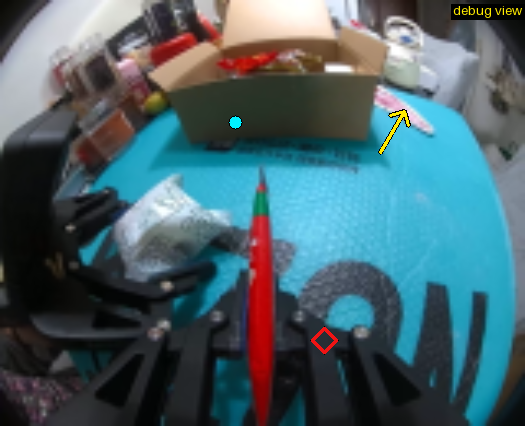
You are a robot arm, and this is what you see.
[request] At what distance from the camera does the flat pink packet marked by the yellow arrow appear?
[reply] 0.216 meters
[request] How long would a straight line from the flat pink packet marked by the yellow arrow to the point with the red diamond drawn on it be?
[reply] 0.334 meters
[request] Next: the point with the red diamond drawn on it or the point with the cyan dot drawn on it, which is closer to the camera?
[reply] The point with the red diamond drawn on it
